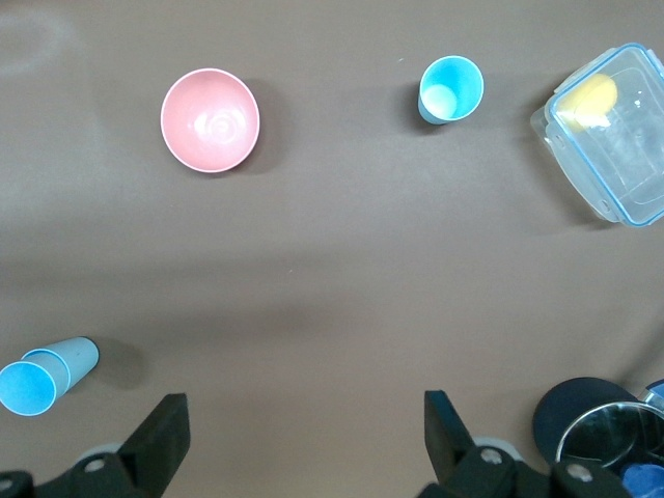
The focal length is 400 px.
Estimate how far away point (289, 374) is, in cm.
62.2
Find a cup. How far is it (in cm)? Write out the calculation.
Position in the image: (452, 82)
Edge pixels: (420, 96), (482, 80)
Span in the image = sqrt((482 - 420)^2 + (96 - 80)^2) = 64 px
Real span: about 8.8 cm
Distance = focal length * real span / span in the image = 400 * 8.8 / 64 = 55.0 cm
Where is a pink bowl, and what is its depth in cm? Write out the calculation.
Position in the image: (211, 119)
Edge pixels: (210, 68), (210, 172)
Span in the image = 172 - 68 = 104 px
Real span: about 13.8 cm
Distance = focal length * real span / span in the image = 400 * 13.8 / 104 = 53.1 cm
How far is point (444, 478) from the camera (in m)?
0.106
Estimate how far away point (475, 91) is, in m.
0.504
